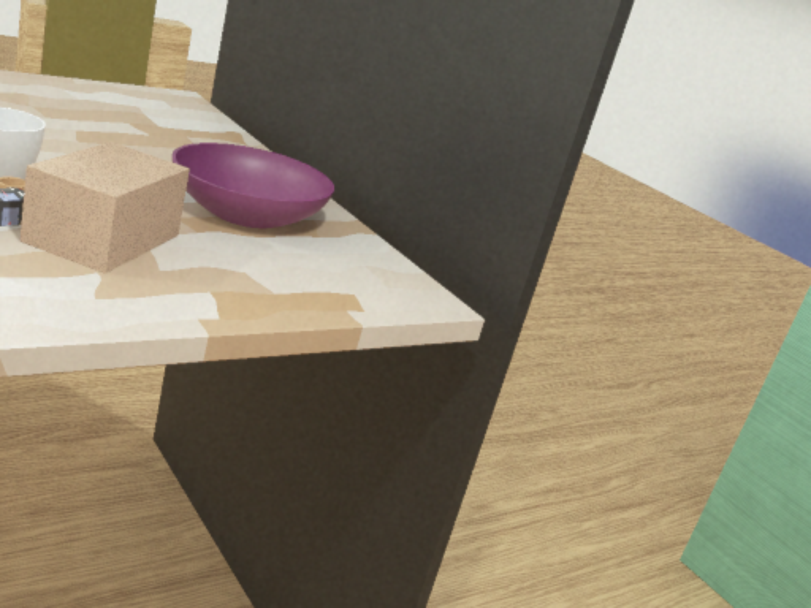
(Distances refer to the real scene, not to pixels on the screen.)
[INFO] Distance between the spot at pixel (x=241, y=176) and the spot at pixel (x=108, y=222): 350 mm
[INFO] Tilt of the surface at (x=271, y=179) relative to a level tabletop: 45°
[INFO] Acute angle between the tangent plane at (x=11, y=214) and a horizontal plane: 90°
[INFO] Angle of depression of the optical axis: 23°
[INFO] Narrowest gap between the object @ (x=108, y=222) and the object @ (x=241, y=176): 38 mm
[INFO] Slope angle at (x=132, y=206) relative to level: 90°
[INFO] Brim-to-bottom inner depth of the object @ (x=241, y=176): 56 mm
